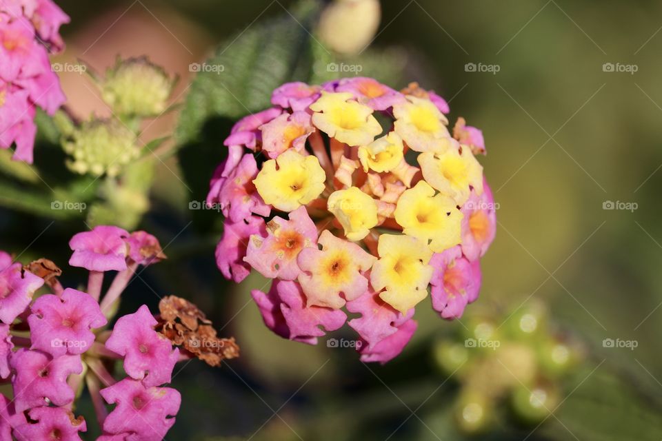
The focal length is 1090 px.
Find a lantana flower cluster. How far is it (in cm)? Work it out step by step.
Position in the image: (354, 209)
Edge pixels: (221, 164), (482, 255)
Span in the image = sqrt((482 - 221)^2 + (255 - 164)^2) = 276 px
True span: about 3.2 cm
Depth = focal length * true span / span in the image = 1090 * 3.2 / 276 = 12.6 cm
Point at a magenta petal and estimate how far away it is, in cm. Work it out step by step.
Position in the image: (295, 313)
Edge pixels: (251, 293), (334, 330)
Span in the image = sqrt((334 - 251)^2 + (330 - 293)^2) = 91 px
True span: about 1.0 cm
Depth = focal length * true span / span in the image = 1090 * 1.0 / 91 = 12.0 cm
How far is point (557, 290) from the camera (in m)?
0.20
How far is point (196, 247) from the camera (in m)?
0.15
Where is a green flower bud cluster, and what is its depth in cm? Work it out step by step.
Position in the image: (506, 366)
Edge pixels: (460, 383), (575, 342)
Span in the image = sqrt((575 - 460)^2 + (383 - 342)^2) = 122 px
True span: about 1.7 cm
Depth = focal length * true span / span in the image = 1090 * 1.7 / 122 = 15.2 cm
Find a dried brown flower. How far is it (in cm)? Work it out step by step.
Position in the image: (194, 331)
Edge pixels: (158, 302), (235, 357)
Span in the image = sqrt((235 - 158)^2 + (357 - 302)^2) = 95 px
True span: about 1.1 cm
Depth = focal length * true span / span in the image = 1090 * 1.1 / 95 = 12.6 cm
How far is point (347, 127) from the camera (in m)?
0.13
